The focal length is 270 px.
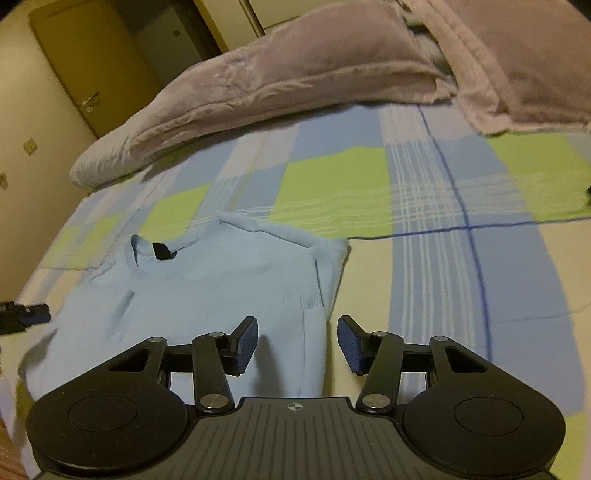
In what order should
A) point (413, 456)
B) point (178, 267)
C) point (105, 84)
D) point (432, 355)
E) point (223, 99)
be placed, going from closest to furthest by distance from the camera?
point (413, 456) → point (432, 355) → point (178, 267) → point (223, 99) → point (105, 84)

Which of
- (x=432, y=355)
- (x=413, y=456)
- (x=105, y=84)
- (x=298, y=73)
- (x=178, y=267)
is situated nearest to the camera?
(x=413, y=456)

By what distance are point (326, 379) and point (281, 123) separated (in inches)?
18.56

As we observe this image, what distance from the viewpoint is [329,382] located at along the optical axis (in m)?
0.159

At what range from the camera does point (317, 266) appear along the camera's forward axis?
23.4 cm

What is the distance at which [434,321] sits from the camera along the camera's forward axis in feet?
0.537

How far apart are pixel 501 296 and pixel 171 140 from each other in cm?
67.2

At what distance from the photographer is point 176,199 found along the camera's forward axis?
1.545 feet

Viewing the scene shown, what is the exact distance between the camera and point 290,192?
1.090ft

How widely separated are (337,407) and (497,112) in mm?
418

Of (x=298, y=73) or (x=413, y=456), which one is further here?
(x=298, y=73)

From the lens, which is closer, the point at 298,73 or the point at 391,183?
the point at 391,183

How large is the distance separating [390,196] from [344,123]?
20.8 centimetres

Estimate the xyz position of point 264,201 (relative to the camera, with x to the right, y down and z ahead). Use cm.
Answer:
(-3.1, -7.0, 34.1)

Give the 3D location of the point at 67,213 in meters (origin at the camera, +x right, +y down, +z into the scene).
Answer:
(-1.416, -0.274, 1.304)

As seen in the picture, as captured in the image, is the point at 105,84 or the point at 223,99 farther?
the point at 105,84

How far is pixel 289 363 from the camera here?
182 millimetres

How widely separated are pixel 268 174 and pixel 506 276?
32.8cm

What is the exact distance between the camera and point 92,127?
1335 millimetres

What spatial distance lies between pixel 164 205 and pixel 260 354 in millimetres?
396

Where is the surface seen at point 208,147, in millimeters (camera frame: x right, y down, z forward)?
(-184, -247, 569)

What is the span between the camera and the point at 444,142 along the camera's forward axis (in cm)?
28.3

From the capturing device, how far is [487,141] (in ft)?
0.831
